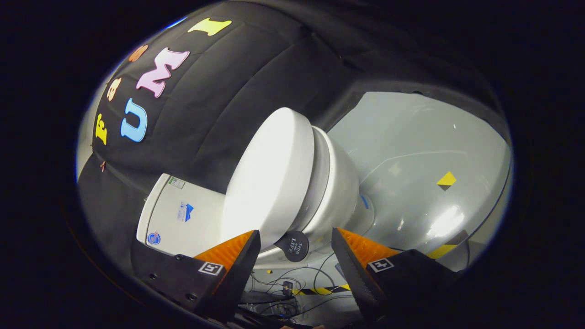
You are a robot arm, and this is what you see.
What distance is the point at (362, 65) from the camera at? 74.9 centimetres.
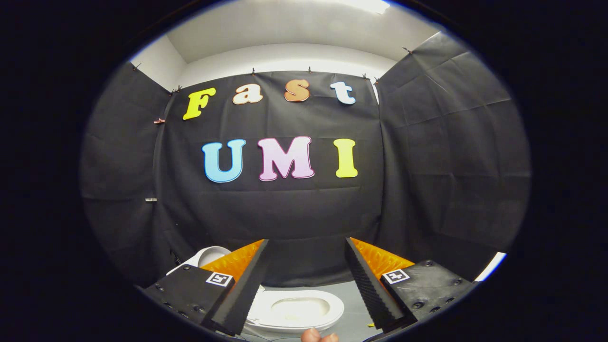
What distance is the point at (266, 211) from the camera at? 98.5 centimetres.
